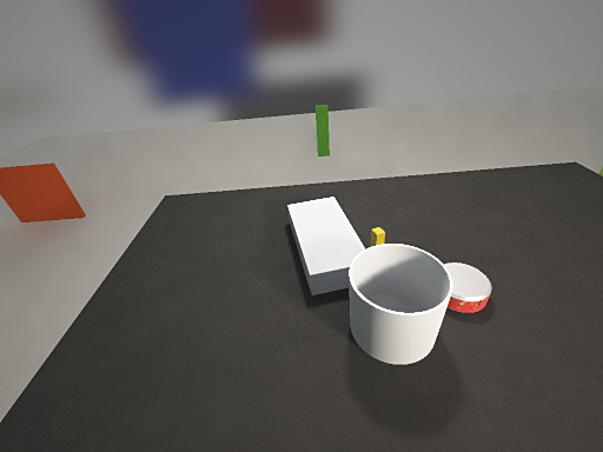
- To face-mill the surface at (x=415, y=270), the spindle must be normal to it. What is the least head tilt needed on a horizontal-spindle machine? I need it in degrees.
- 1 degree
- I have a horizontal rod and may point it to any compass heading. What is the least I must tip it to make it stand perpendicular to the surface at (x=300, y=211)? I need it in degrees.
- 90 degrees
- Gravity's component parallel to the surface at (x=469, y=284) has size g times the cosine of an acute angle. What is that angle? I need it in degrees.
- 90 degrees
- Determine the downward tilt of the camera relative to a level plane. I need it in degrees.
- 35 degrees
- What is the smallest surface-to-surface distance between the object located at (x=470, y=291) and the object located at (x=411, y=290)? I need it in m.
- 0.029 m
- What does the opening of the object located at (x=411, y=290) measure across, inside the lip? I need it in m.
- 0.125 m
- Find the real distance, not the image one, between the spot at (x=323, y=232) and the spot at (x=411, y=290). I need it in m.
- 0.194 m
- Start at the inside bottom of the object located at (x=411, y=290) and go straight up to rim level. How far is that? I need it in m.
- 0.103 m
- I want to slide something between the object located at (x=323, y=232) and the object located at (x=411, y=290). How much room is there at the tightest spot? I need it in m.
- 0.027 m
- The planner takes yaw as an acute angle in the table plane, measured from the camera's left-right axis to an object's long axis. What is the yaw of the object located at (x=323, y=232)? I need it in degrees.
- 79 degrees
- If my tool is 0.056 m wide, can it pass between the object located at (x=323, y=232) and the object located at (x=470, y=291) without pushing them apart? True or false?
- true
